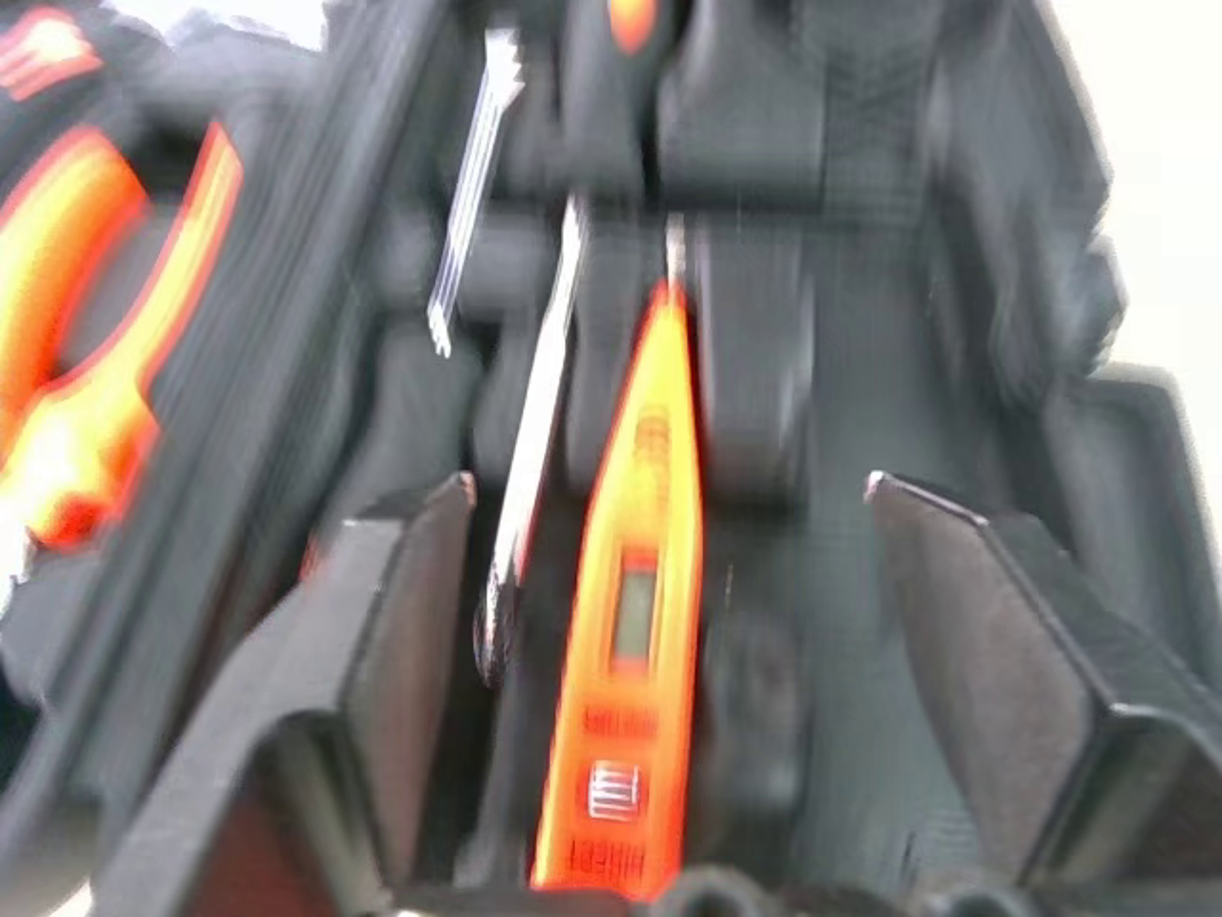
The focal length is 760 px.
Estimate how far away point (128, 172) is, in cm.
16.4
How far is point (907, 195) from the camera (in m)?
0.156
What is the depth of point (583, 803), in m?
0.092
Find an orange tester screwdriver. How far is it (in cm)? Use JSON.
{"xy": [617, 772], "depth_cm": 9.4}
